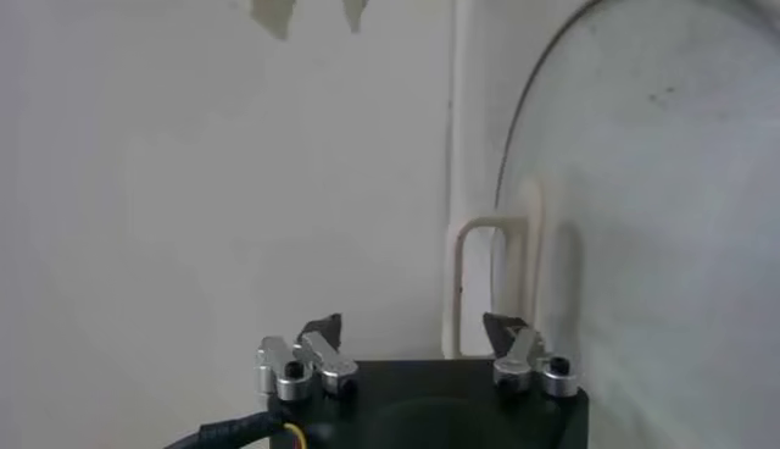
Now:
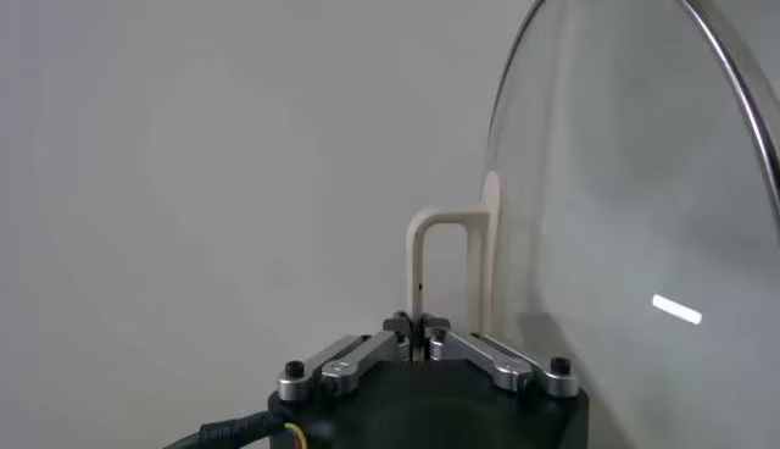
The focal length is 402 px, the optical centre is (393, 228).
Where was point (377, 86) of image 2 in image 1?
[285, 127]
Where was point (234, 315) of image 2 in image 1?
[149, 360]
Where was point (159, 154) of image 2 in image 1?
[60, 197]
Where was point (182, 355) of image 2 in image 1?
[92, 406]
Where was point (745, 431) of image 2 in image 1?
out of view
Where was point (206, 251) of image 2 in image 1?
[116, 296]
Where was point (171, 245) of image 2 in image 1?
[77, 291]
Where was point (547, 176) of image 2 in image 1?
[451, 210]
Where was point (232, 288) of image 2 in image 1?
[145, 332]
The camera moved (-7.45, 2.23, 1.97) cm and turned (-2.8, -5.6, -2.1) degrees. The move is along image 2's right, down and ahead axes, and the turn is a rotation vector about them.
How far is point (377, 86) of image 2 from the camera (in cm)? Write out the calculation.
In image 1: (285, 127)
Lens distortion: small
With the camera's turn undone = (285, 127) rotated by (2.8, 5.6, 2.1) degrees = (329, 105)
Parallax in x = 329 − 377 = -48 px
Pixels from centre = 329 − 393 = -64 px
Depth = (focal length × move right − pixels from centre × move ahead) / parallax = (402 × (-7.45) − (-64) × 1.97) / (-48) = (-2994.9 − (-126.08)) / (-48) = -2868.82 / (-48) = 59.8 cm
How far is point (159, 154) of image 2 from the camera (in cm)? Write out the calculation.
In image 1: (60, 197)
Lens distortion: small
With the camera's turn undone = (60, 197) rotated by (2.8, 5.6, 2.1) degrees = (121, 169)
Parallax in x = 121 − 159 = -38 px
Pixels from centre = 121 − 393 = -272 px
Depth = (focal length × move right − pixels from centre × move ahead) / parallax = (402 × (-7.45) − (-272) × 1.97) / (-38) = (-2994.9 − (-535.84)) / (-38) = -2459.06 / (-38) = 64.7 cm
